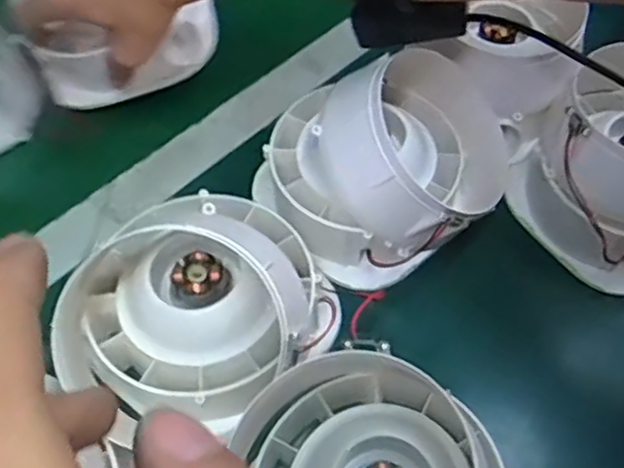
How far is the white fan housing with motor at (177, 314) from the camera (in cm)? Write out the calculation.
Edge pixels: (65, 389), (269, 209)
True size ≈ 15.9 cm
Size in the image = √((269 - 65)² + (389 - 209)²) = 272 px
Focal length ≈ 660 px
Depth = focal length × true size / size in the image = 660 × 15.9 / 272 = 38.6 cm
